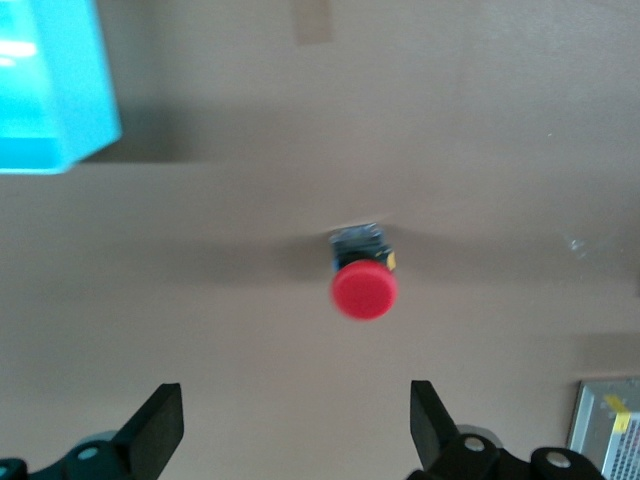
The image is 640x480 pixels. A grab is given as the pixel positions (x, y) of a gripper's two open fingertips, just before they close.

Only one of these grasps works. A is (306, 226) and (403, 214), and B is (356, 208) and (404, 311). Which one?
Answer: B

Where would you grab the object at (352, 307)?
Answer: [[315, 275], [407, 265]]

